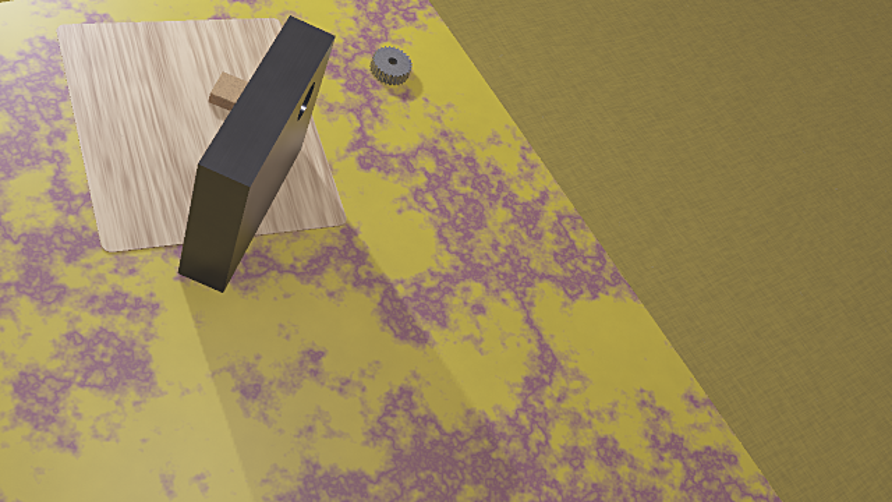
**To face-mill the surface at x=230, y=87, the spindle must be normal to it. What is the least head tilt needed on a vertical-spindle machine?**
0°

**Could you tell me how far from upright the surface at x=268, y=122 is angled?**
90°

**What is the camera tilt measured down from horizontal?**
52°

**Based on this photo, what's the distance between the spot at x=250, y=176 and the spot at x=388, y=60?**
37.7 centimeters

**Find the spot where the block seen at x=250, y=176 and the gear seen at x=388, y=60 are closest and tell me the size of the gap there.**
13.9 centimeters

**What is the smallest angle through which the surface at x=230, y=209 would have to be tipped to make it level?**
90°

